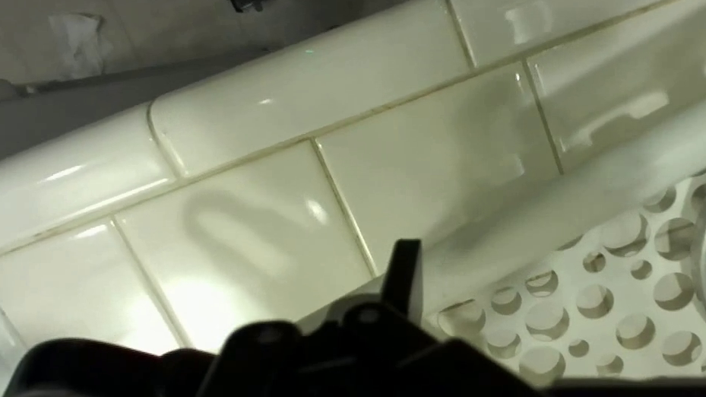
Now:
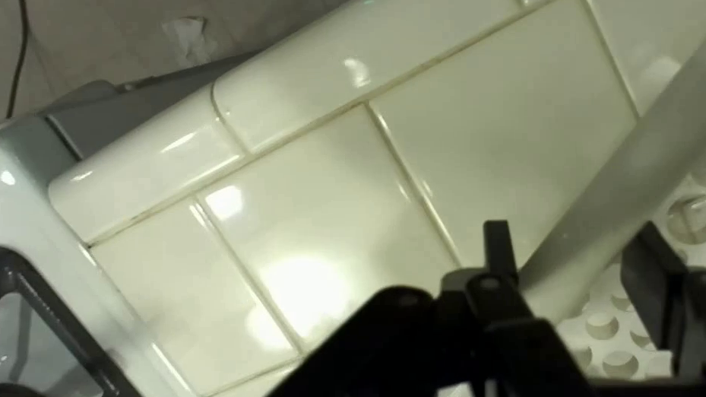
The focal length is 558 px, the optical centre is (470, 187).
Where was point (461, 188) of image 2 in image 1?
[397, 228]
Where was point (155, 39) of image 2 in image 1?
[39, 33]
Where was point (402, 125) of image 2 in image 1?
[346, 163]
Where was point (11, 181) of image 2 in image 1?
out of view
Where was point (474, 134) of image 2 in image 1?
[415, 178]
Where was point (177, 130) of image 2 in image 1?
[102, 146]
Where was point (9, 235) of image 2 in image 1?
out of view
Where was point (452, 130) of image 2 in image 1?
[394, 173]
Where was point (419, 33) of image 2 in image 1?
[373, 79]
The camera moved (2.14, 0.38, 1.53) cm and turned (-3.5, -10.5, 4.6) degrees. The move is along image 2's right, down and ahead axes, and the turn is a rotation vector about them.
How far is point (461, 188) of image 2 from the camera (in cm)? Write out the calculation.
Same point in image 1: (397, 228)
Lens distortion: small
Without the rotation = (397, 228) rotated by (3.5, 10.5, -4.6) degrees = (502, 195)
Parallax in x = 502 - 461 = 41 px
Pixels from centre = 502 - 470 = 32 px
Depth = (focal length * move right - pixels from centre * move ahead) / parallax = (558 * 2.14 - 32 * 1.53) / 41 = (1194.12 - 48.96) / 41 = 1145.16 / 41 = 27.9 cm
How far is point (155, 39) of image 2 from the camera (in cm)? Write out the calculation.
Same point in image 1: (39, 33)
Lens distortion: small
Without the rotation = (39, 33) rotated by (3.5, 10.5, -4.6) degrees = (168, 43)
Parallax in x = 168 - 155 = 13 px
Pixels from centre = 168 - 470 = -302 px
Depth = (focal length * move right - pixels from centre * move ahead) / parallax = (558 * 2.14 - (-302) * 1.53) / 13 = (1194.12 - (-462.06)) / 13 = 1656.18 / 13 = 127.4 cm
